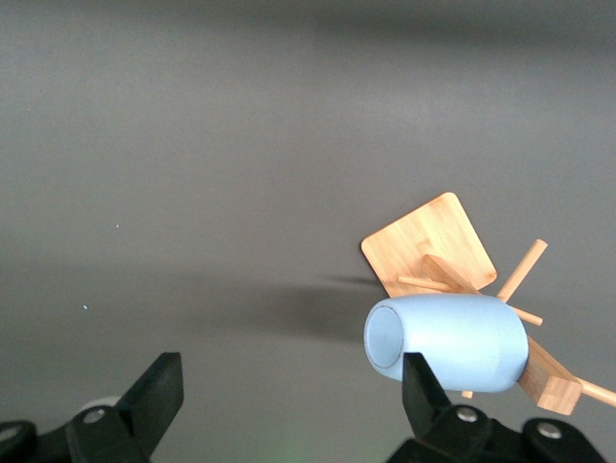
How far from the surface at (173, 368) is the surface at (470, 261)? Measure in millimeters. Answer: roughly 522 millimeters
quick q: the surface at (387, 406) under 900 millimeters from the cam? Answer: yes
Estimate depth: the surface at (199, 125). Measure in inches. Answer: roughly 22.2 inches
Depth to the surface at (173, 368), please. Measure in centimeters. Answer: roughly 14.2 centimeters
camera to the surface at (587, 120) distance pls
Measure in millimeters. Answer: roughly 543 millimeters
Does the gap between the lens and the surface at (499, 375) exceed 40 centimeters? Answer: no
